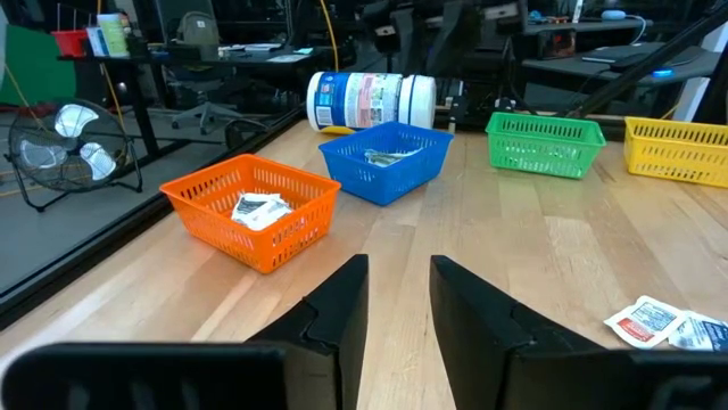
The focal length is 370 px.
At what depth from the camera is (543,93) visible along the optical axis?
42.96 inches

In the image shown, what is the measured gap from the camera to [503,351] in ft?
0.196

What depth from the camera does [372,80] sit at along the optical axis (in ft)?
2.029

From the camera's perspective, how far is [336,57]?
90.95 inches

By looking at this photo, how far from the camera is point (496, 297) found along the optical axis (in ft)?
0.249

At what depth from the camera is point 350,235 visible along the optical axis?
389mm

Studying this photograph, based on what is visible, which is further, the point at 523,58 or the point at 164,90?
the point at 164,90

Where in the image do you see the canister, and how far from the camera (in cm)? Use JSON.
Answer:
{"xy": [370, 100], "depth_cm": 61.0}

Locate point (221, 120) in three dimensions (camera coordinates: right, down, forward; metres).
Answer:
(-1.423, -0.871, 3.574)

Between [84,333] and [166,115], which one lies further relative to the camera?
[166,115]

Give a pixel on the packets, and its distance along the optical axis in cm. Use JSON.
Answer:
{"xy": [660, 322], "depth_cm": 28.1}

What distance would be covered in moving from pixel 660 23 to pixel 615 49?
31.4cm

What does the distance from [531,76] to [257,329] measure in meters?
1.069

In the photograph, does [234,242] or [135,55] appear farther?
[135,55]

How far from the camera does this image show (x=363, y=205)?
0.448m

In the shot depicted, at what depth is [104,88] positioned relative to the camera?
134.99 inches

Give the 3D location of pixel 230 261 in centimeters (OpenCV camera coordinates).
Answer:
(-13.0, 4.9, 34.8)

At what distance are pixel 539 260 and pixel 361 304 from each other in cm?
31.8

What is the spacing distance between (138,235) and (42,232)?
7.593 feet
